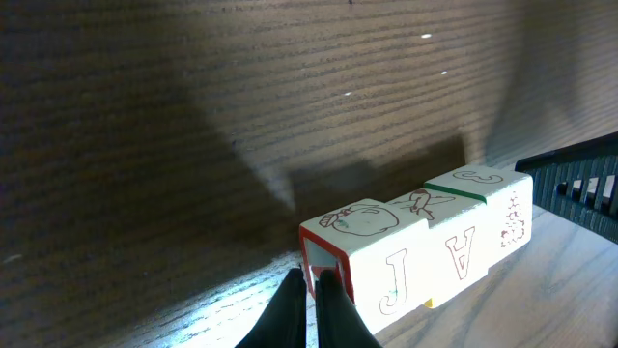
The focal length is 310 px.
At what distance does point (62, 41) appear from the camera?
0.227 ft

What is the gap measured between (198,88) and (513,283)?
0.673ft

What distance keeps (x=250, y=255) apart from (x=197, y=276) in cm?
1.7

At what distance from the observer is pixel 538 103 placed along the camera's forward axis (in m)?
0.172

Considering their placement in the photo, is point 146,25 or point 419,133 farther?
point 419,133

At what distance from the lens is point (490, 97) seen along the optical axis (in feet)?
0.490

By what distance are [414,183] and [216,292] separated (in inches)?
3.44

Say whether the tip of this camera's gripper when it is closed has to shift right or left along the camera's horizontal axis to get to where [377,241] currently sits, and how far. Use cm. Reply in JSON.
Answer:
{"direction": "right", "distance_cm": 1.9}

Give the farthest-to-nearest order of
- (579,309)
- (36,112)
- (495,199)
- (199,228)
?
(579,309), (495,199), (199,228), (36,112)

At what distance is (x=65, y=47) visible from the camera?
2.74 inches

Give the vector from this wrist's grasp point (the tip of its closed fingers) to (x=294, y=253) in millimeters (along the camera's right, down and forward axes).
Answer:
(-5, -7, 13)

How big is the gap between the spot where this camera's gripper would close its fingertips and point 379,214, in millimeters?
31

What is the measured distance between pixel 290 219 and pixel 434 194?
5.7 cm

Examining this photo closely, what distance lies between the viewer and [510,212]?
11.7 centimetres

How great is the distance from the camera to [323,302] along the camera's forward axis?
0.238 feet

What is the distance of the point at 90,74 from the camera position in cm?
7.3

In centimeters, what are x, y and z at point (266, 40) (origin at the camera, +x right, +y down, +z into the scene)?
(-1.3, -4.0, 9.2)

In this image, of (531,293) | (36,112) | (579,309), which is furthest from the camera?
(579,309)

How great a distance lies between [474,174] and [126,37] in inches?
5.11

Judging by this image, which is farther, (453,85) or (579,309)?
(579,309)

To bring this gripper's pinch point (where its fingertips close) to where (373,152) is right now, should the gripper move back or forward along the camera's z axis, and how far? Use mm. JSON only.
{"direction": "forward", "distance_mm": 23}

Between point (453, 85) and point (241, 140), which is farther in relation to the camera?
point (453, 85)

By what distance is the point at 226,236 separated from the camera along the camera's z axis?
0.311ft

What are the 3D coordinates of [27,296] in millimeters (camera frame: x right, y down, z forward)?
(-67, 29, 73)

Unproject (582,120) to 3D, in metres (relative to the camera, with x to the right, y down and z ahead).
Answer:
(0.177, -0.035, 0.202)

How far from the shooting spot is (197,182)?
3.48 inches

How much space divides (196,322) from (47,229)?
0.154 feet
